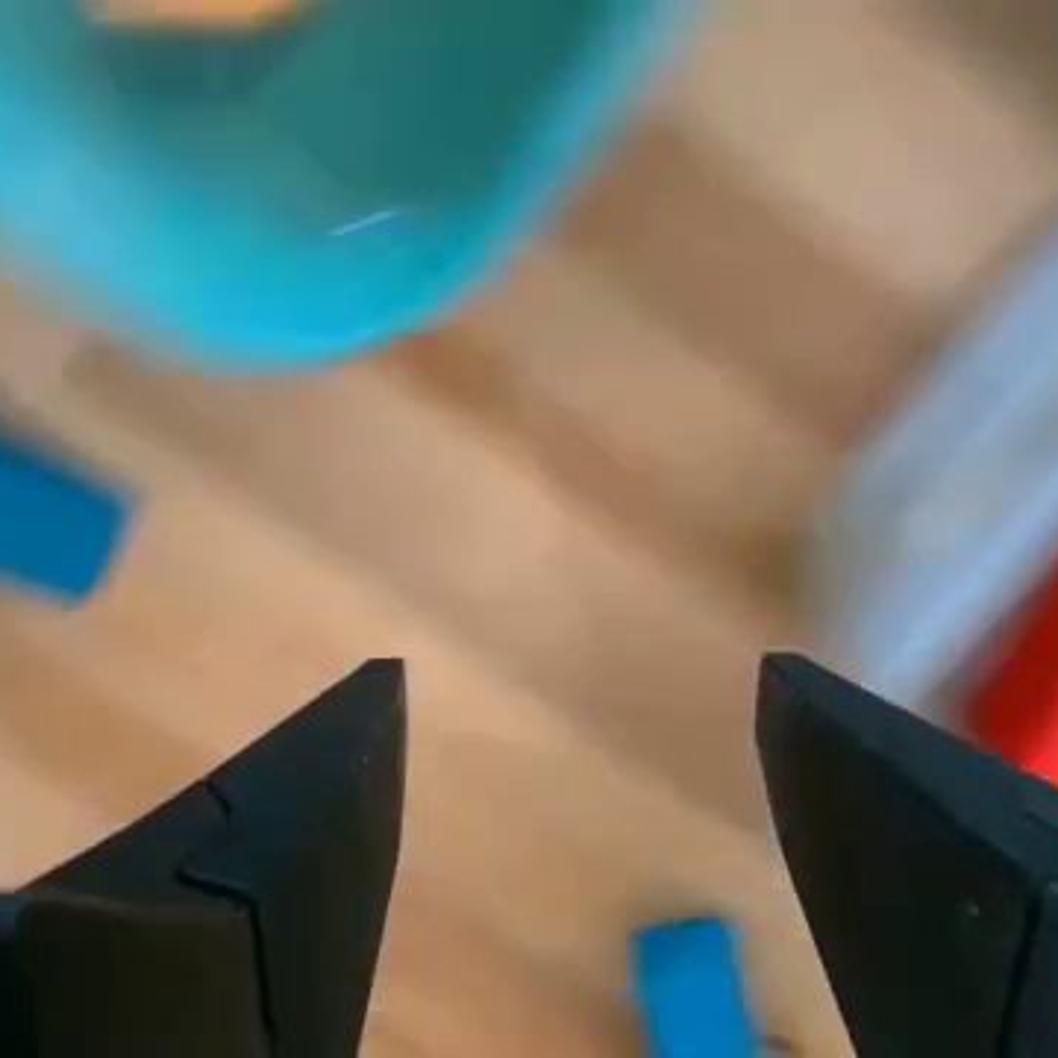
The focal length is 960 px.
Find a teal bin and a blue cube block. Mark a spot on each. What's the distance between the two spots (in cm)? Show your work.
Teal bin: at (260, 192), depth ≈ 19.3 cm
Blue cube block: at (692, 980), depth ≈ 23.6 cm
Offset across the image ≈ 20.4 cm
Depth offset = 23.6 − 19.3 = 4.3 cm
Total distance = √(offset across the image² + depth offset²) = √(20.4² + 4.3²) = 20.8 cm
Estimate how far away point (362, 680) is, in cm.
10.0
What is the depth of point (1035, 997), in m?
0.059
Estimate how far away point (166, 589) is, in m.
0.224
